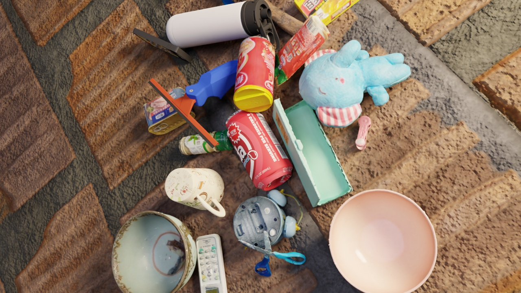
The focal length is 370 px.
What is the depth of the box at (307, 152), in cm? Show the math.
Edges: (278, 98), (326, 203)
True span: about 19.5 cm
Apparent span = sqrt((326 - 278)^2 + (203 - 98)^2) = 115 px
Depth = focal length * true span / apparent span = 370 * 19.5 / 115 = 62.7 cm
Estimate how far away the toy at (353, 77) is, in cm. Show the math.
Edges: (311, 107), (400, 53)
True span: about 17.2 cm
Apparent span = sqrt((400 - 311)^2 + (107 - 53)^2) = 104 px
Depth = focal length * true span / apparent span = 370 * 17.2 / 104 = 61.2 cm
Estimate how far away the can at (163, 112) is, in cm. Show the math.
Edges: (170, 90), (169, 131)
True span: about 8.5 cm
Apparent span = sqrt((170 - 169)^2 + (131 - 90)^2) = 41 px
Depth = focal length * true span / apparent span = 370 * 8.5 / 41 = 76.7 cm
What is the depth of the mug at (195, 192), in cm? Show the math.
Edges: (167, 176), (223, 196)
True span: about 10.9 cm
Apparent span = sqrt((223 - 167)^2 + (196 - 176)^2) = 59 px
Depth = focal length * true span / apparent span = 370 * 10.9 / 59 = 68.4 cm
